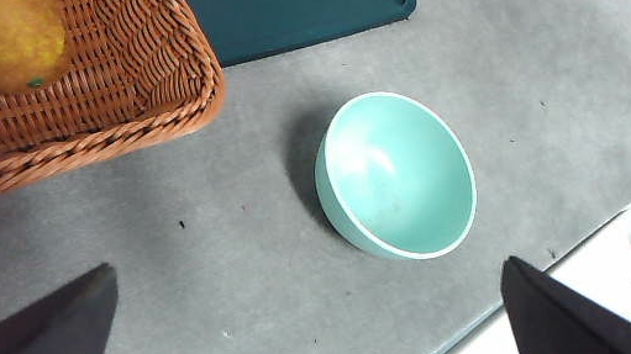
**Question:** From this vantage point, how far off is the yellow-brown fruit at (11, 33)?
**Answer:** The camera is 0.296 meters from the yellow-brown fruit at (11, 33).

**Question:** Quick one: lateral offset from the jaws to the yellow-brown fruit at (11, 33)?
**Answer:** From here, 0.159 meters left.

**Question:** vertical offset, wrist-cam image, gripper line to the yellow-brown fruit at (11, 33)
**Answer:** A correction of 0.020 meters up.

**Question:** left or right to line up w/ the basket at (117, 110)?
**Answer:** From what I can see, left.

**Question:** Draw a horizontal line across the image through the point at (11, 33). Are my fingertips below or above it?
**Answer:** In the image, the fingertips are below the point at (11, 33).

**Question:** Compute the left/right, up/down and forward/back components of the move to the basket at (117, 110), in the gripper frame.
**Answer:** The TCP reaches the basket at (117, 110) after a tool-frame translation of 0.124 meters left, 0.035 meters down and 0.236 meters forward.

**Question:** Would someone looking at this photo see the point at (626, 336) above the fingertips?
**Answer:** No.

